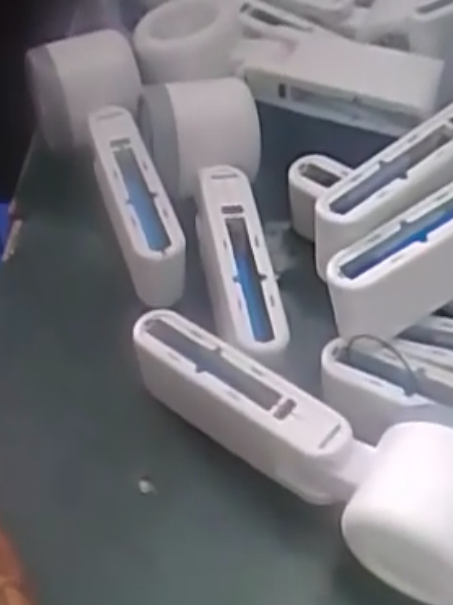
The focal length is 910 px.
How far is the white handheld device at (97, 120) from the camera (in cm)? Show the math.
Opposite edges: (76, 36), (152, 307)
Real size ≈ 14.2 cm
Size in the image = √((152 − 76)² + (307 − 36)²) = 281 px
Distance from the camera = focal length × real size ÷ size in the image = 910 × 14.2 ÷ 281 = 46.0 cm
